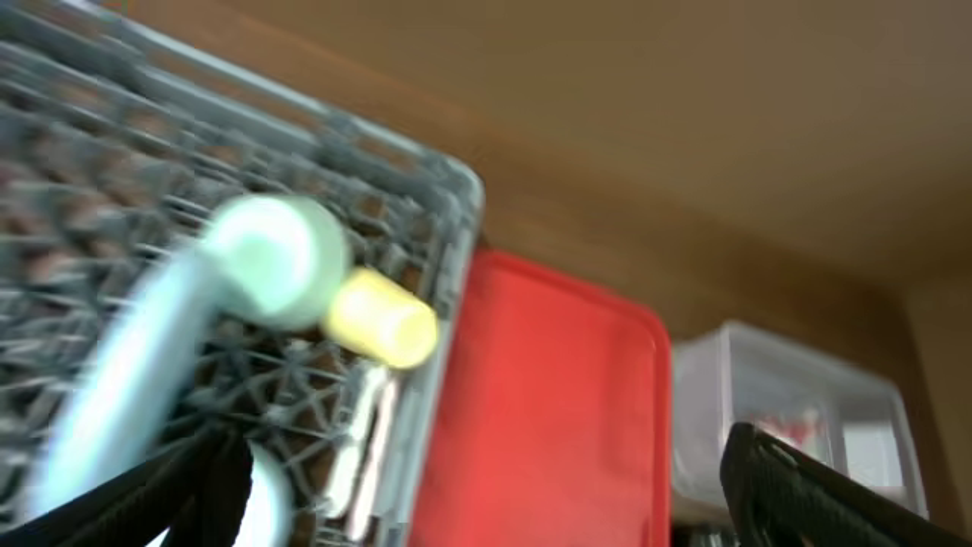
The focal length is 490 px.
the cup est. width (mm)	62
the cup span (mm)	95
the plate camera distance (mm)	234
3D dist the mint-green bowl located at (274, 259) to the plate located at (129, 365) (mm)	155
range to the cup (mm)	390
